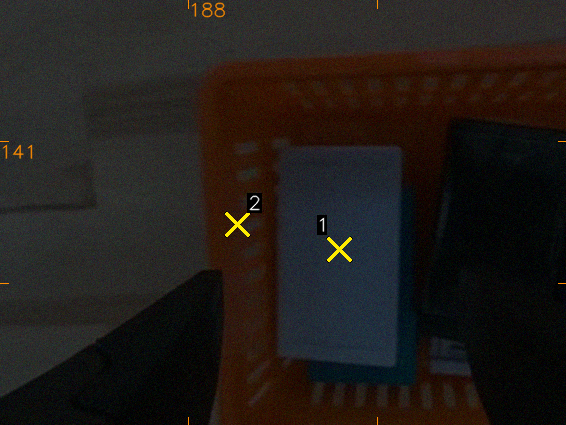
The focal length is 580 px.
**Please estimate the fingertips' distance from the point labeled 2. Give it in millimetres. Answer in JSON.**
{"answer_mm": 51}

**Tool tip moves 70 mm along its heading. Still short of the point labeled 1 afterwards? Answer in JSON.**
{"answer": false}

